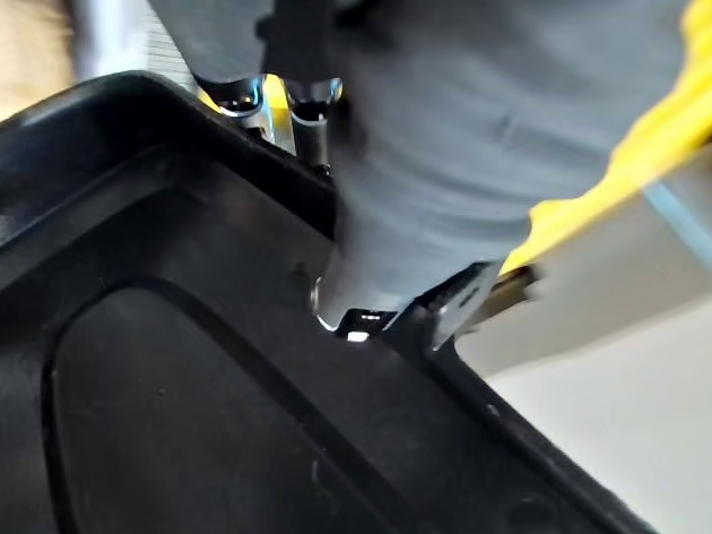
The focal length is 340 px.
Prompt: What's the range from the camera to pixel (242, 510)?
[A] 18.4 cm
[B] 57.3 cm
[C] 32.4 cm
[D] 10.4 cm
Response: [D] 10.4 cm

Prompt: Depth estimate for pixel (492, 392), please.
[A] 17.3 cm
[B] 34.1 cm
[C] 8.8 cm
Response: [C] 8.8 cm

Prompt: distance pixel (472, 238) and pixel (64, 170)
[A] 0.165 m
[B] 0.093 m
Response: [A] 0.165 m

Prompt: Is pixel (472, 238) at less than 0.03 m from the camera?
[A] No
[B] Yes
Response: [A] No

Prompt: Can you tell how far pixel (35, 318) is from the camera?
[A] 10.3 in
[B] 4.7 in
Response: [B] 4.7 in

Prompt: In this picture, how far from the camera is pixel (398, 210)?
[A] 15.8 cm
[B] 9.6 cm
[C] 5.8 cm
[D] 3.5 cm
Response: [C] 5.8 cm

